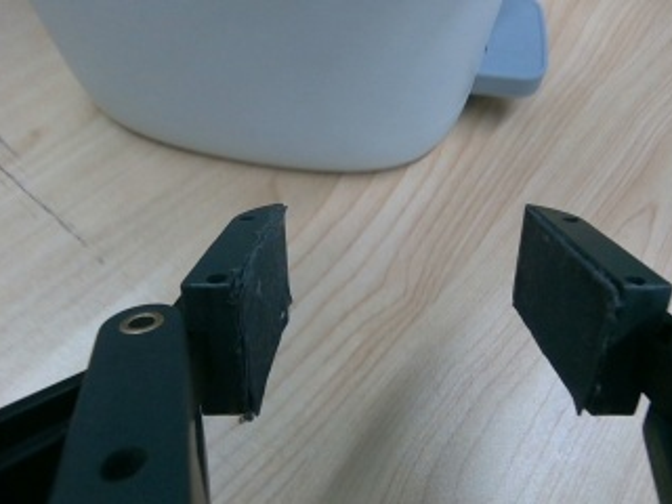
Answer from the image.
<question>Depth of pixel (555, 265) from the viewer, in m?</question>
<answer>Approximately 0.080m</answer>
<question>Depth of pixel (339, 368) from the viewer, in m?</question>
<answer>Approximately 0.155m</answer>
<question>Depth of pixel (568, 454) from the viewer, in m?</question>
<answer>Approximately 0.139m</answer>
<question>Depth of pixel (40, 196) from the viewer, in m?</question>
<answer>Approximately 0.192m</answer>
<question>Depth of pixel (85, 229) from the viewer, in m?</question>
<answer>Approximately 0.184m</answer>
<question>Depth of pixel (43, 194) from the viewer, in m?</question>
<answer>Approximately 0.193m</answer>
